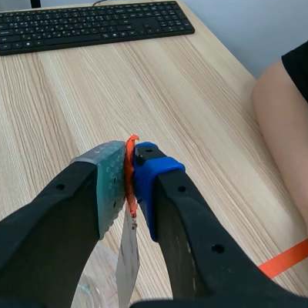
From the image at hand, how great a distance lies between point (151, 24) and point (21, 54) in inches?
10.95

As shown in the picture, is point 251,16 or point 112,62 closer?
point 112,62

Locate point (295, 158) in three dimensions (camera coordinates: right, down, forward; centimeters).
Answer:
(21.6, 0.6, 45.4)

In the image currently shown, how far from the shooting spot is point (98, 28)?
614 millimetres

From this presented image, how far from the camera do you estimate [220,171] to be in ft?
1.530

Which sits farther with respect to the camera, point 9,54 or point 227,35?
point 227,35

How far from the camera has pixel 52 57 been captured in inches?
22.20

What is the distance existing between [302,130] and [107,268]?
0.353m

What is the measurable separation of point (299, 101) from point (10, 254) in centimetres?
51.5

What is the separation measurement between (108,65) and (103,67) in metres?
0.012

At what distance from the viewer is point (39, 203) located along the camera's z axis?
3.10 inches

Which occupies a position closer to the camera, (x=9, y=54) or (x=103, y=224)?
(x=103, y=224)

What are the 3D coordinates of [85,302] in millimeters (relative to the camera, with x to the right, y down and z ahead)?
(-77, 165, 338)

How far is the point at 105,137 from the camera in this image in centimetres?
47.4

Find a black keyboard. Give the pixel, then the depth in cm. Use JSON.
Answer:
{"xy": [88, 24], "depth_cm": 61.7}

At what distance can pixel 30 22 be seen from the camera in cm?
59.0

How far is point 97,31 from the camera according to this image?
0.609m

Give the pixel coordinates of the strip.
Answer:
[127,269]

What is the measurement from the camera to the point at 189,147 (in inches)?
19.09
